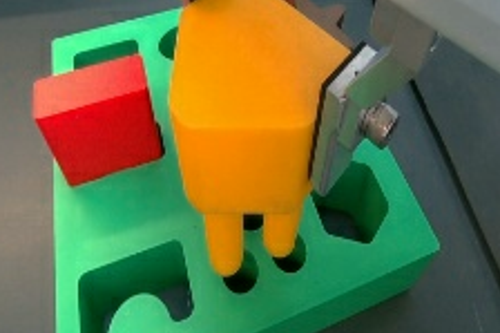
Prompt: If this photo were rotated a quarter turn anticlockwise, which part would the green board at (143, 320) end up in, top or bottom?
Response: bottom

Prompt: To move the red block at (97, 121) to the centre of the picture, should it be slid left or right?
Response: right

Prompt: Which half, top or bottom, does the green board at (143, 320) occupy after the frame is given a three-quarter turn clockwise?
Response: bottom

Prompt: Sweeping sideways from the photo's centre, which direction gets you to the red block at (97, 121) before you hit the edge, left or right?
Response: left

